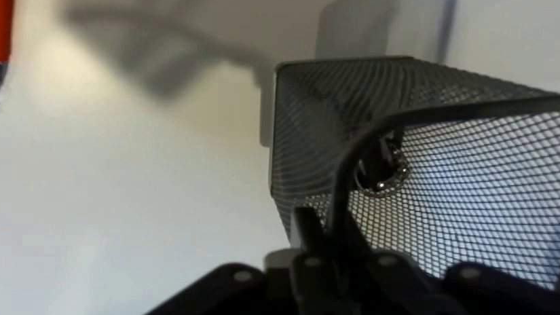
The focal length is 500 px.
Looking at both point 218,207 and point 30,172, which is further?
point 218,207

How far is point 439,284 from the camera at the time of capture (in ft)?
0.41

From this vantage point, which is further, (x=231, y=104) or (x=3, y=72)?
(x=231, y=104)

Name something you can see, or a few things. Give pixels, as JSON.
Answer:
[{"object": "metal ring", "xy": [380, 169]}]

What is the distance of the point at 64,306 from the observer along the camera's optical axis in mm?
291

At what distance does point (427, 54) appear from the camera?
28.9 centimetres

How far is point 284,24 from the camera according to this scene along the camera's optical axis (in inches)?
10.27

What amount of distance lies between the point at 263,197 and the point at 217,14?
0.359 ft

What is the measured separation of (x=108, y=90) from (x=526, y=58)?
0.24 meters

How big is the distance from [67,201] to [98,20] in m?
0.10

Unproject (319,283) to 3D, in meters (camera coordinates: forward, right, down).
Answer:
(0.118, 0.009, 0.030)

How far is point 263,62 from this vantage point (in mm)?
265

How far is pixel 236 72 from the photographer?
10.39 inches

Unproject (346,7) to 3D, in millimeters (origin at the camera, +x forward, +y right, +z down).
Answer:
(267, 33, -77)

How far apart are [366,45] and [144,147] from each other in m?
0.13

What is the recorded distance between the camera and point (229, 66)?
26.1 centimetres

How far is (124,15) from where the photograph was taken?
237 millimetres
